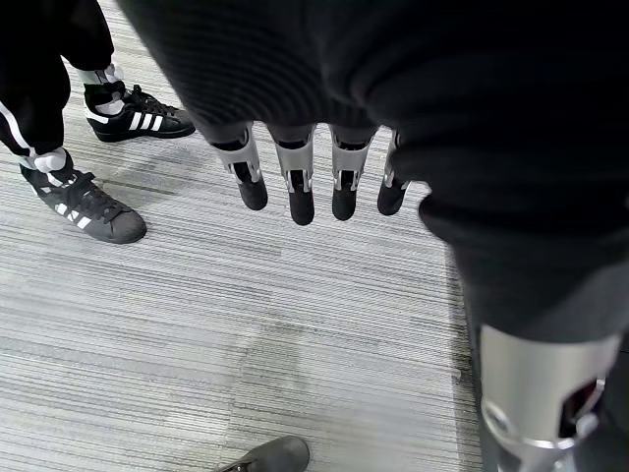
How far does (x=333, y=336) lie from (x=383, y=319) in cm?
11.1

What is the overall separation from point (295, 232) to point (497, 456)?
0.619 m

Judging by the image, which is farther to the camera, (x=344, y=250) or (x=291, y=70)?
(x=344, y=250)

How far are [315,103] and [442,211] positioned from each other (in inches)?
1.57

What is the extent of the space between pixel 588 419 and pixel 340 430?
51.8cm

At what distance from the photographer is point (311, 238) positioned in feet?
2.252

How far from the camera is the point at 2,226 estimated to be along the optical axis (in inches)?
23.84

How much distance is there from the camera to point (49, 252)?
594 mm

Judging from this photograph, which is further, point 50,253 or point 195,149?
point 195,149

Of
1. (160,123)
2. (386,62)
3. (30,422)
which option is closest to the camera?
(386,62)

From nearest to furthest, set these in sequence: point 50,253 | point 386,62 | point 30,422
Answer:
point 386,62, point 30,422, point 50,253

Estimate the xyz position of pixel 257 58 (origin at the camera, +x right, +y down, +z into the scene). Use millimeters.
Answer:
(-13, -41, 64)

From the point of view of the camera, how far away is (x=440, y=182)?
64 mm

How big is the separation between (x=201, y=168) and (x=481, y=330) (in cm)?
76.9

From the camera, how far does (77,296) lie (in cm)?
56.4

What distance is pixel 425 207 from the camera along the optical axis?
0.072m

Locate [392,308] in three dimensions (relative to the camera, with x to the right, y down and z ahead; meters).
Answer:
(0.147, 0.113, 0.636)

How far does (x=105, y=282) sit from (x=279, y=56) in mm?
659

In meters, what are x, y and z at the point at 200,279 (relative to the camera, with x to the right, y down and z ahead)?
(-0.238, 0.051, 0.608)

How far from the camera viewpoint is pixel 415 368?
584 millimetres

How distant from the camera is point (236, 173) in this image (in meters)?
0.135

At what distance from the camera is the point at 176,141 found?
771 millimetres
